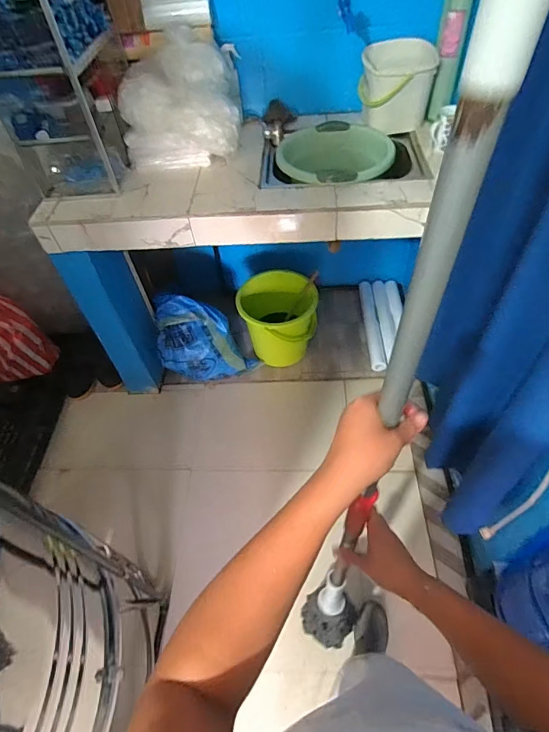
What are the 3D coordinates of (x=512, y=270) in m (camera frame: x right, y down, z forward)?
(0.460, -0.185, 0.804)

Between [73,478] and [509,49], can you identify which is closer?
[509,49]

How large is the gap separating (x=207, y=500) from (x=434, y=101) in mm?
1512

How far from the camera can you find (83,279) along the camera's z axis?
1324mm

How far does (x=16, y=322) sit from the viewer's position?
5.233 ft

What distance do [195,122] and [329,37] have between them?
52.3cm

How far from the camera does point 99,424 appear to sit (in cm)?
169.5

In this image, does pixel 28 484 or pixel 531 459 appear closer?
pixel 531 459

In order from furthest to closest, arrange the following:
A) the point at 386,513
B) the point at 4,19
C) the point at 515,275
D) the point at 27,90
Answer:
the point at 386,513 > the point at 27,90 > the point at 4,19 > the point at 515,275

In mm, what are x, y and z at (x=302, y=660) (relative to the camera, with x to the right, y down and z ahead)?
(81, 850, 1199)

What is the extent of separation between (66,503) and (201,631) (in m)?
1.35

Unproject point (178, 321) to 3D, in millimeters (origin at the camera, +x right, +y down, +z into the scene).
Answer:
(-358, -166, 1548)

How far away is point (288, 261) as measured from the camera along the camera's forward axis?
1.90 m

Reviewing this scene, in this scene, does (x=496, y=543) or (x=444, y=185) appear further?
(x=496, y=543)

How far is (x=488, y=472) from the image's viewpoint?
1003mm

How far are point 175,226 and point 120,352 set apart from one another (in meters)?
0.60

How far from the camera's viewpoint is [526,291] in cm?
77.1

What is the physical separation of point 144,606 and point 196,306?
0.98 meters

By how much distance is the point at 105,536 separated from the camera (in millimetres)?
1385

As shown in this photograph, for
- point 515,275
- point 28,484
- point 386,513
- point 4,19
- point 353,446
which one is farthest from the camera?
point 28,484

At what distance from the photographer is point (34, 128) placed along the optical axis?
1109 millimetres

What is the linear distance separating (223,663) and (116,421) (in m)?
1.51

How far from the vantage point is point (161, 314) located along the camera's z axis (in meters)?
1.56
